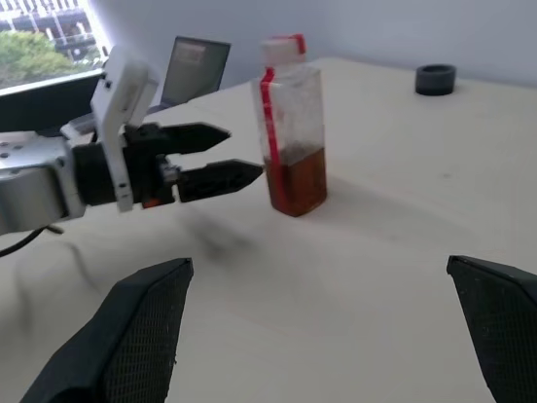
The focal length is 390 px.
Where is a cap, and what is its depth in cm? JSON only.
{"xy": [282, 49], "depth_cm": 33.0}
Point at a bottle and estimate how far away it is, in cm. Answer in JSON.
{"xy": [289, 92], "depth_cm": 33.8}
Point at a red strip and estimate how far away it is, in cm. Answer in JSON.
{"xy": [265, 85], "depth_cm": 33.3}
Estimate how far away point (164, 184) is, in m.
0.312
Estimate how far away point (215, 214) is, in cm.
41.9
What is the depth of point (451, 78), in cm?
64.1
